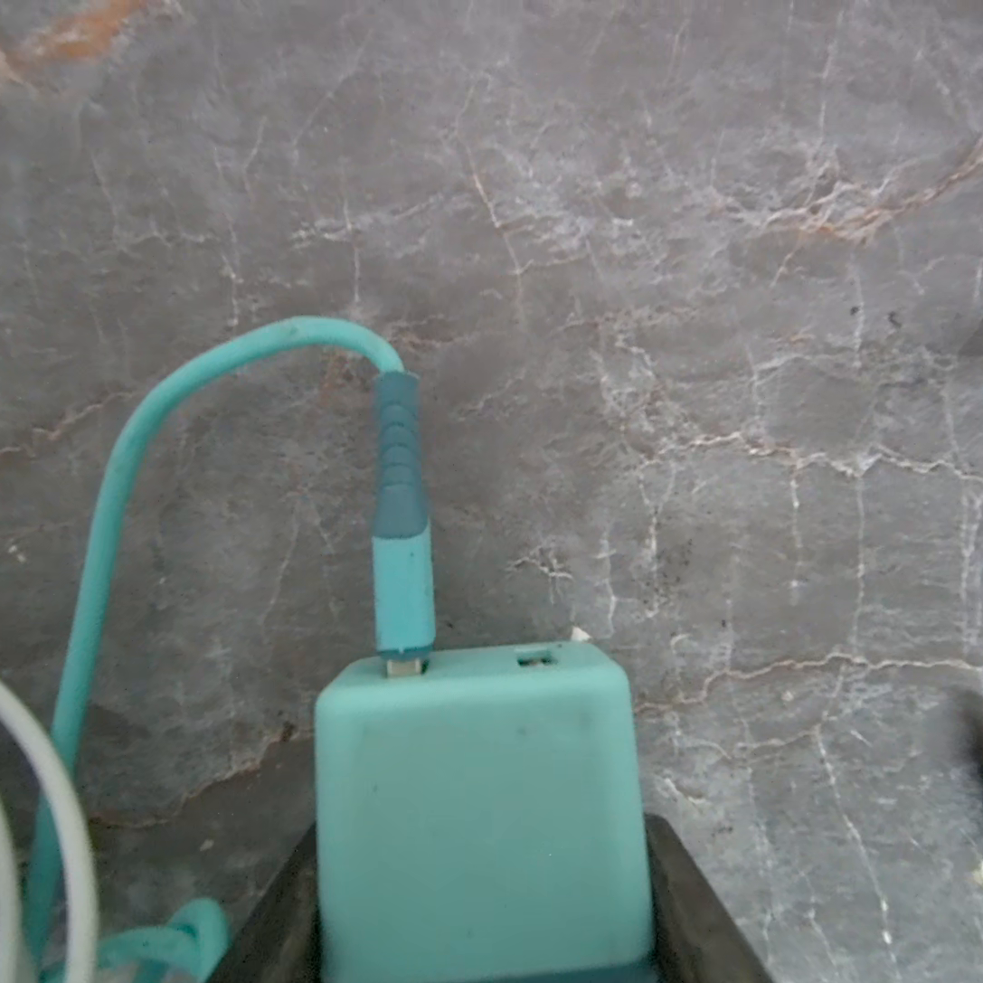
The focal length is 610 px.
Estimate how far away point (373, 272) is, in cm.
10.2
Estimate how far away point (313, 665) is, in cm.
9.8
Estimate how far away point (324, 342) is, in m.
0.099
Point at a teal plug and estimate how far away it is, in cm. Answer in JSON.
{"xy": [460, 943], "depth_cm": 7.2}
